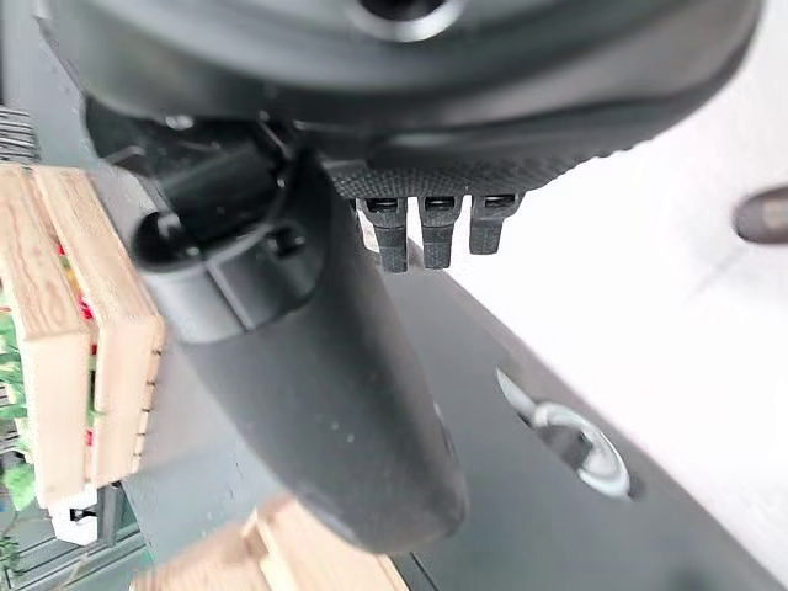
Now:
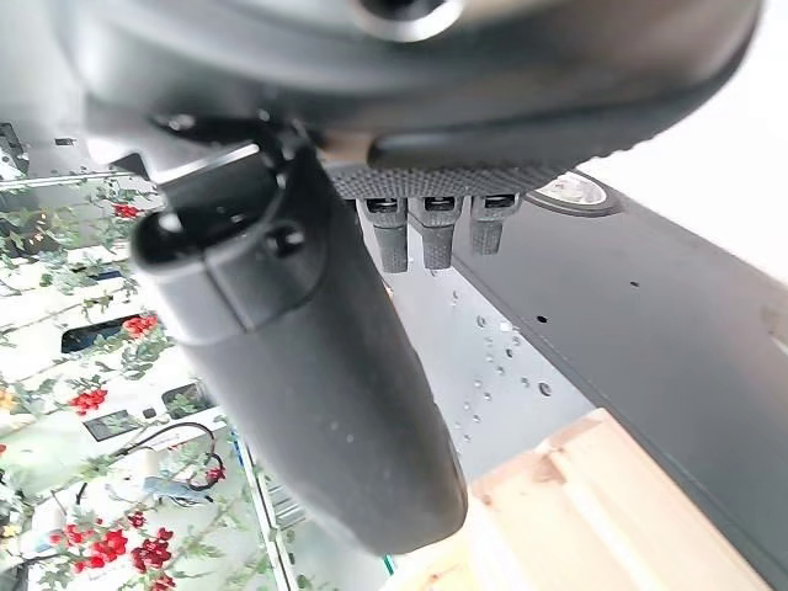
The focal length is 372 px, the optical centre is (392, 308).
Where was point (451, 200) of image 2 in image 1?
on the gripper
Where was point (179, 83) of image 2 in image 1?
on the gripper
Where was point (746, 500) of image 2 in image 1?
[440, 558]
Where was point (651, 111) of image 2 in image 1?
on the gripper
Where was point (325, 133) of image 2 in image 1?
on the gripper
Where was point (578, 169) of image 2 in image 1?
hidden
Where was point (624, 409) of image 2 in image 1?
hidden
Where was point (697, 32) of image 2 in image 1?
on the gripper
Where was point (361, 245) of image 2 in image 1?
on the gripper
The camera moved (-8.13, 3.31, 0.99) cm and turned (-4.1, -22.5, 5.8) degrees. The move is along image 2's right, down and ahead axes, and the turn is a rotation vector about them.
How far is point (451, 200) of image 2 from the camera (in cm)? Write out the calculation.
Same point in image 1: it moves with the camera, so can't triangulate
Depth ≈ 11.3 cm
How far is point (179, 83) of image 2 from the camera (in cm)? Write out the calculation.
Same point in image 1: it moves with the camera, so can't triangulate
Depth ≈ 4.7 cm
